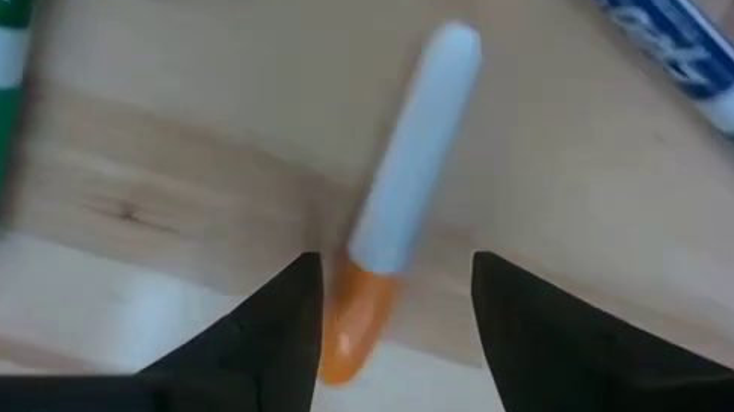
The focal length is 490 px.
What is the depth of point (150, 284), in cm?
11.6
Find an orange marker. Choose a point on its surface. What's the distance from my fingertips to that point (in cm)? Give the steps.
Where the fingertips would meet: pixel (397, 268), depth: about 10.9 cm
Orange marker: pixel (373, 264), depth: about 10.3 cm
Ahead = object depth - fingertip depth = 10.3 - 10.9 = -0.6 cm
Right of the fingertips: about -0.6 cm
Down from the fingertips: about -0.2 cm
Distance = sqrt(ahead^2 + right^2 + down^2) = sqrt((-0.6)^2 + (-0.6)^2 + (-0.2)^2) = 0.9 cm
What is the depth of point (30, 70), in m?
0.091
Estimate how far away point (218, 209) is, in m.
0.106
